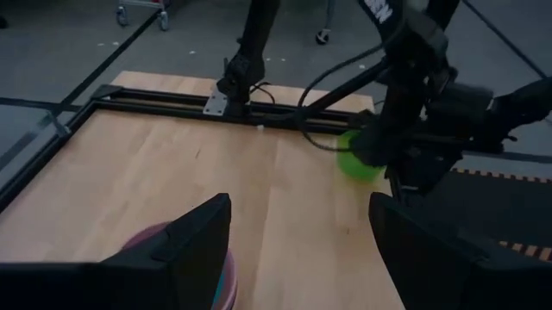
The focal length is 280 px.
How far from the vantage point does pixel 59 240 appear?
1.523 feet

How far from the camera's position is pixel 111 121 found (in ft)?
2.210

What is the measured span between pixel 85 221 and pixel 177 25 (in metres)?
2.734

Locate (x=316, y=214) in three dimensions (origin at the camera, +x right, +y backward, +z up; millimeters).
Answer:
(73, -523, -107)

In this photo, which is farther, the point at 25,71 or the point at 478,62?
the point at 478,62

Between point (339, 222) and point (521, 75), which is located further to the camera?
point (521, 75)

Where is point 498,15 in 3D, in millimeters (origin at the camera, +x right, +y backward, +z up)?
(2725, -3409, 1753)

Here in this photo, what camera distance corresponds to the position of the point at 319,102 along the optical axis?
628 mm

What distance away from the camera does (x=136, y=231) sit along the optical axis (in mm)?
484

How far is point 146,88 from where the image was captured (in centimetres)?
76.3

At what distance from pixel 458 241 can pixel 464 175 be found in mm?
805

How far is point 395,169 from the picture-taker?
48.5 cm

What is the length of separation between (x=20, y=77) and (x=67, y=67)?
0.303 meters

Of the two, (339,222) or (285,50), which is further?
(285,50)

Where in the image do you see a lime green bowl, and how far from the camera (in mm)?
(356,170), 573 mm

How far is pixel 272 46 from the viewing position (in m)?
2.515

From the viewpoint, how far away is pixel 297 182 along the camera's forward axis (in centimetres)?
57.3

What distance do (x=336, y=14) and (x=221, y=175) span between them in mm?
3130
